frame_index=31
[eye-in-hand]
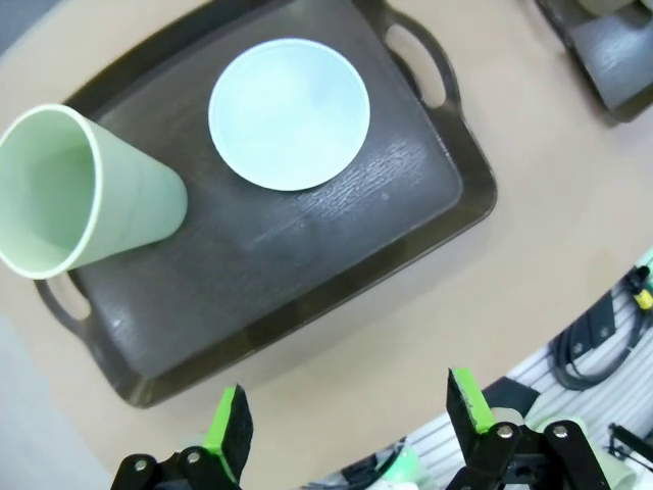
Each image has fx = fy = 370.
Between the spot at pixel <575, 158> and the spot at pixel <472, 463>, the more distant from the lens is the spot at pixel <575, 158>.
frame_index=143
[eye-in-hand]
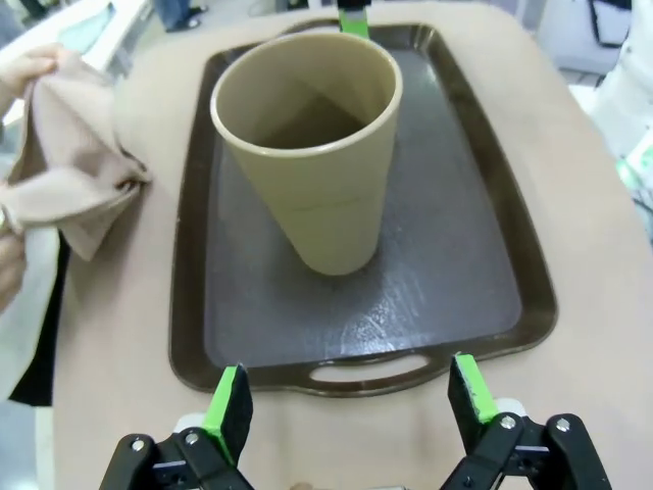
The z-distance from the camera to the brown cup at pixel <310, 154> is 139 millimeters.
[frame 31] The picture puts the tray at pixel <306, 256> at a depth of 307 millimeters.
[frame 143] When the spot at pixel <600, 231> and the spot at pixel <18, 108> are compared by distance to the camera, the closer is the spot at pixel <600, 231>.
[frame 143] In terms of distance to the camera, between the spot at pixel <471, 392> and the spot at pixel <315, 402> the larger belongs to the spot at pixel <315, 402>.
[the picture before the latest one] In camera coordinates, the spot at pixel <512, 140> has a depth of 310 millimeters.
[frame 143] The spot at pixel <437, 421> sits 234 millimeters from the camera.
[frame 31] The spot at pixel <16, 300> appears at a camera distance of 300 millimeters.
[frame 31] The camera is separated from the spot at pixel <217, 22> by 283 millimeters.
